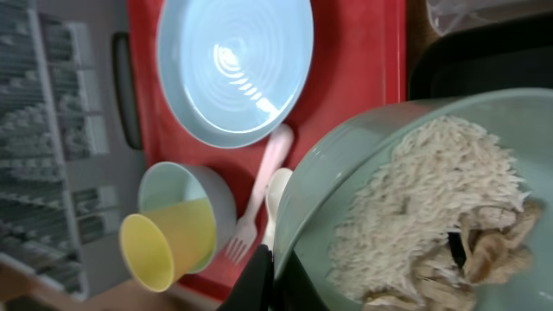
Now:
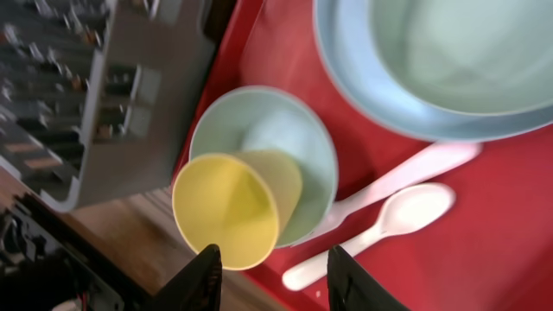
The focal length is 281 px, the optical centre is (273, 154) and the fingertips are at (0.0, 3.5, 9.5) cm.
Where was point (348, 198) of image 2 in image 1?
[247, 209]
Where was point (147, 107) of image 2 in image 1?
[114, 208]
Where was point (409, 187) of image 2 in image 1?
[270, 179]
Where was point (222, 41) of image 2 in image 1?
[144, 143]
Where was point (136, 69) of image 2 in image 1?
[96, 189]
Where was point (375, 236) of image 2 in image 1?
[272, 226]
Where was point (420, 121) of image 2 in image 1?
[249, 130]
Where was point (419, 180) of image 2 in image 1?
[272, 170]
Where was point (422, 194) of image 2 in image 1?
[279, 180]
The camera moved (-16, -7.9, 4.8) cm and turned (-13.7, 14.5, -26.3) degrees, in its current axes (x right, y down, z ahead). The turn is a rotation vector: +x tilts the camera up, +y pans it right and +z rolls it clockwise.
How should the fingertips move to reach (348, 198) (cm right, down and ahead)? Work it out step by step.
Match in image 1: (247, 209)
Lens distortion: small
With the camera's turn undone = (247, 209) rotated by (13.7, -14.5, 26.3) degrees = (167, 110)
Parallax in x = 167 - 348 = -181 px
Pixels from centre = 167 - 273 = -106 px
Depth = (focal length · move right - pixels from centre · move ahead) / parallax = (281 · (-16) - (-106) · 4.8) / (-181) = (-4496 - (-508.8)) / (-181) = -3987.2 / (-181) = 22.0 cm
Right of the camera = (x - centre x) · depth / focal length = (348 - 273) · 22.0 / 281 = 5.9 cm
Down from the camera = (y - centre y) · depth / focal length = (198 - 154) · 22.0 / 281 = 3.4 cm
Offset = (right, down, depth) - fingertips = (5.9, 3.4, 22.0) - (0.0, 3.5, 9.5) = (5.9, -0.1, 12.5) cm
Is that point where the fingertips would close? no
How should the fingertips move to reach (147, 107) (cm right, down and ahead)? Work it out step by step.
Match in image 1: (114, 208)
Lens distortion: small
With the camera's turn undone = (114, 208) rotated by (13.7, -14.5, 26.3) degrees = (7, 34)
Parallax in x = 7 - 147 = -140 px
Pixels from centre = 7 - 273 = -266 px
Depth = (focal length · move right - pixels from centre · move ahead) / parallax = (281 · (-16) - (-266) · 4.8) / (-140) = (-4496 - (-1276.8)) / (-140) = -3219.2 / (-140) = 23.0 cm
Right of the camera = (x - centre x) · depth / focal length = (147 - 273) · 23.0 / 281 = -10.3 cm
Down from the camera = (y - centre y) · depth / focal length = (107 - 154) · 23.0 / 281 = -3.8 cm
Offset = (right, down, depth) - fingertips = (-10.3, -3.8, 23.0) - (0.0, 3.5, 9.5) = (-10.3, -7.3, 13.5) cm
Is that point where the fingertips would close? no
